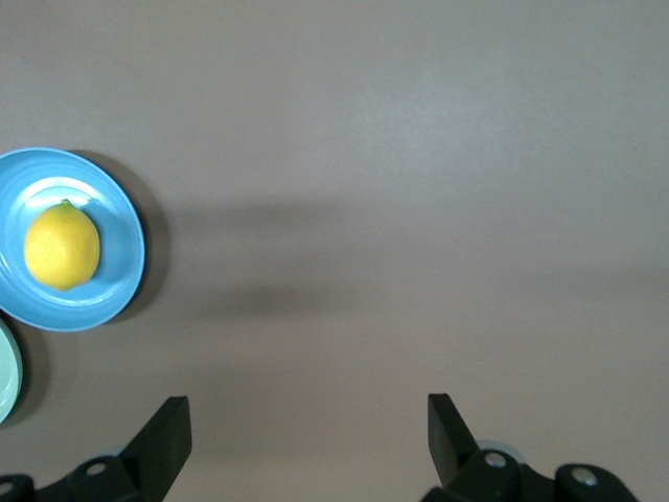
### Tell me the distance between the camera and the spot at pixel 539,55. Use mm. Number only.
394

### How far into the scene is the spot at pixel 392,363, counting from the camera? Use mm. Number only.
464

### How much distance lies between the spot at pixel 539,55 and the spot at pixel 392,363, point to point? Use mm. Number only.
355

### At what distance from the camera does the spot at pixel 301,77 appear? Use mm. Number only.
406

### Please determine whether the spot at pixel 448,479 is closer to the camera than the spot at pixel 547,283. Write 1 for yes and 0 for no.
1

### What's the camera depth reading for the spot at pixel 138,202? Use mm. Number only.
438

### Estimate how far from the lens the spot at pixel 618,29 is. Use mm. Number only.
387

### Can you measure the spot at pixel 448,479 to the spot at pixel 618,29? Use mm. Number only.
457

